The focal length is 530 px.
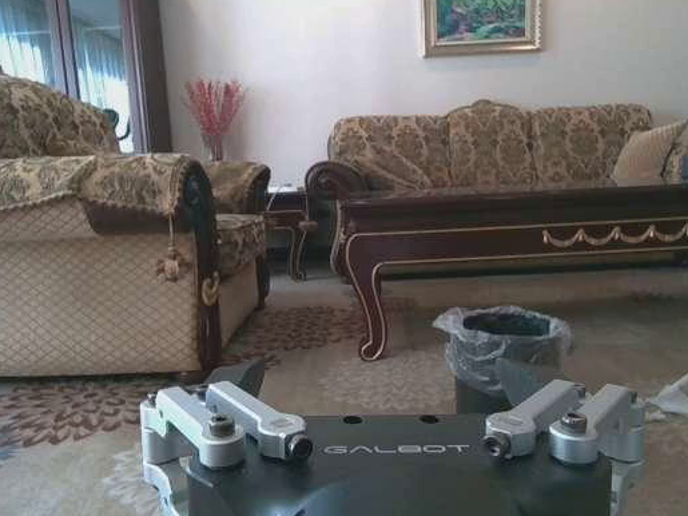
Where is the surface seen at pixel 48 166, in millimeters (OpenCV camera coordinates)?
(-757, -235, 1350)

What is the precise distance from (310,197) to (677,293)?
178.8cm

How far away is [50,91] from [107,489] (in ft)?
4.83

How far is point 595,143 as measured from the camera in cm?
324.8

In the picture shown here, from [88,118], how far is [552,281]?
7.311ft

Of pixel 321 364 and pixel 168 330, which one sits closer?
pixel 168 330

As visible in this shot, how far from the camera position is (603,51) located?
137.23 inches

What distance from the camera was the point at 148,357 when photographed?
4.955 ft

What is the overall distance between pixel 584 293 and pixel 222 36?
111.19 inches

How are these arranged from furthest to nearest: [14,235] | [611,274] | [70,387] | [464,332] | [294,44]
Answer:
[294,44] → [611,274] → [70,387] → [14,235] → [464,332]

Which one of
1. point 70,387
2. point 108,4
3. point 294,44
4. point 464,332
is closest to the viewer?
point 464,332

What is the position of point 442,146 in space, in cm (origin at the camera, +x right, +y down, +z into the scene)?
(63.2, -71.3, 334.8)

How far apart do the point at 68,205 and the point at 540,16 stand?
129.35 inches

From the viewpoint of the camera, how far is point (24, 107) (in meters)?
1.70

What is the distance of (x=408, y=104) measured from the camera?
359.6 centimetres

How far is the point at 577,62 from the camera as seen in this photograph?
11.496 ft

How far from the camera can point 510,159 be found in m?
3.31

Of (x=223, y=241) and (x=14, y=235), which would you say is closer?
(x=14, y=235)

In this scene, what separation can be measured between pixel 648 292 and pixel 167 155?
80.98 inches

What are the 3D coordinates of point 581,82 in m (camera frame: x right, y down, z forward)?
(1.618, -1.196, 3.522)

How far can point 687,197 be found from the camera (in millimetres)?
1549

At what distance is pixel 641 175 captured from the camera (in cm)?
275.7
